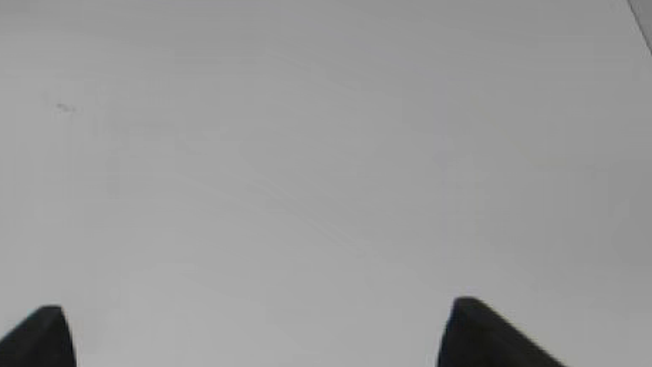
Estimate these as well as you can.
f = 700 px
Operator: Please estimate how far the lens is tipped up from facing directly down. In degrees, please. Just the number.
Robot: 41
